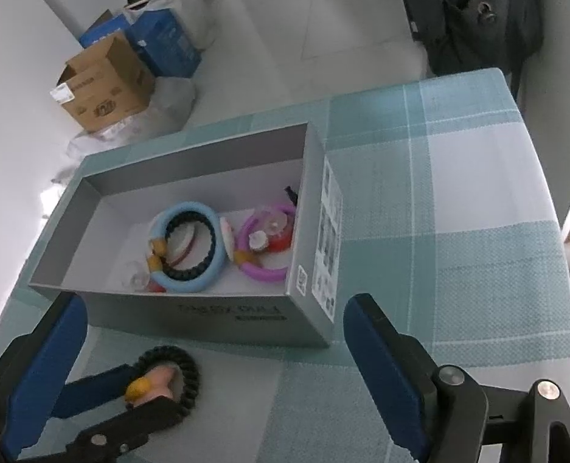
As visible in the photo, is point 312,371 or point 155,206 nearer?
point 312,371

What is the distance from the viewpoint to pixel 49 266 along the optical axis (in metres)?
0.216

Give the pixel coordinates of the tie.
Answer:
(186, 372)

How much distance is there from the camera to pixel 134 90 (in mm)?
1012

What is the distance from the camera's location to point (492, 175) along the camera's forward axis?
193 millimetres

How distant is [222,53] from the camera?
4.464 ft

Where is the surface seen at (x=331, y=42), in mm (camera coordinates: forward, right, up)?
(1118, 172, 607)

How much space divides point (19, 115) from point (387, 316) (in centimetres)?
119.2

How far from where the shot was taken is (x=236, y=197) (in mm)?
241

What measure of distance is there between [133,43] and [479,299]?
1271mm

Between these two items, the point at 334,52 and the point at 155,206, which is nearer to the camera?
the point at 155,206

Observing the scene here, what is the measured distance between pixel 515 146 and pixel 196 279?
213 millimetres

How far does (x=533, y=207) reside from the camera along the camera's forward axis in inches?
6.75

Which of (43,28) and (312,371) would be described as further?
(43,28)

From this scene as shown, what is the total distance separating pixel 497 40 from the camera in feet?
1.075

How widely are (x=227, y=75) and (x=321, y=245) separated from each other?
1.221 m

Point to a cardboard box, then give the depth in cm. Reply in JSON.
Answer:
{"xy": [104, 89], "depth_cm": 97.4}

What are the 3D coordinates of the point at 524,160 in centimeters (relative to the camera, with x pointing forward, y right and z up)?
(18.8, 14.4, 3.7)

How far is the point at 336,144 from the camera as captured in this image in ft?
0.847
